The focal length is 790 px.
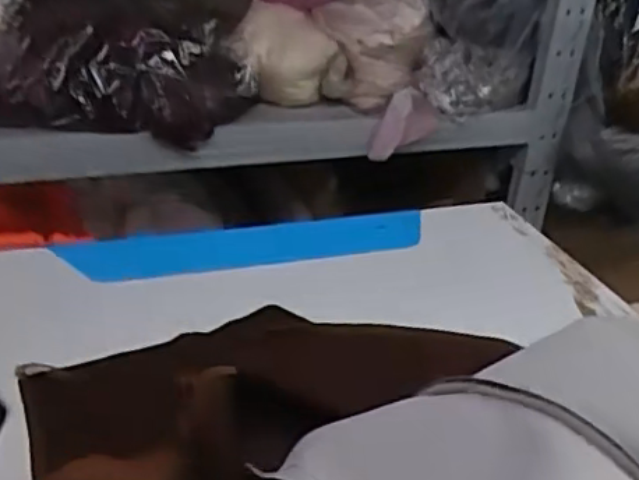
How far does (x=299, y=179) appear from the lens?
133.8cm

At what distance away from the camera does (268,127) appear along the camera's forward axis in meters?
1.289

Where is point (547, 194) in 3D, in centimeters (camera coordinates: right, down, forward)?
(43.0, -8.5, 148.2)

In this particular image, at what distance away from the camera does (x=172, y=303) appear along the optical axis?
0.593 meters

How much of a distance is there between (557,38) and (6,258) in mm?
1033

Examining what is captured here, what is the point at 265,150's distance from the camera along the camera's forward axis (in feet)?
4.218

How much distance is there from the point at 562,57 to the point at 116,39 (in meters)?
0.758

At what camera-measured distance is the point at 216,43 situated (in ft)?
3.871

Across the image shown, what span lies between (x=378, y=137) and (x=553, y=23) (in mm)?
354

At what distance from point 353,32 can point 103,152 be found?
0.461 metres

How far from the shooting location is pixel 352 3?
135.0cm

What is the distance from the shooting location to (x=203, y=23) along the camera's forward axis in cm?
113.7

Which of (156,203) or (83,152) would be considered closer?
(83,152)

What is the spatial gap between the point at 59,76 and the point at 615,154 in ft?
3.060

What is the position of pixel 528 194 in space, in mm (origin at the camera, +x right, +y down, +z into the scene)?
(393, -85, 1483)

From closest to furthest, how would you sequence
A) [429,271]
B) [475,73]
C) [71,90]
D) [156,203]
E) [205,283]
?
[205,283]
[429,271]
[71,90]
[475,73]
[156,203]

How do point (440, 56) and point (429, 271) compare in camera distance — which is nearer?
point (429, 271)

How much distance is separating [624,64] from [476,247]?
0.769 metres

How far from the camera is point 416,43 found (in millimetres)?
1345

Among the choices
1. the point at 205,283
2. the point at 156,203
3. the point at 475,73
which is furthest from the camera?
the point at 156,203

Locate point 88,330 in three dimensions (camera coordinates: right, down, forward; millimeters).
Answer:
(-172, 67, 600)

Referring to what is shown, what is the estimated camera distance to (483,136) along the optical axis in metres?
1.358

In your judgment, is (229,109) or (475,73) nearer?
(229,109)
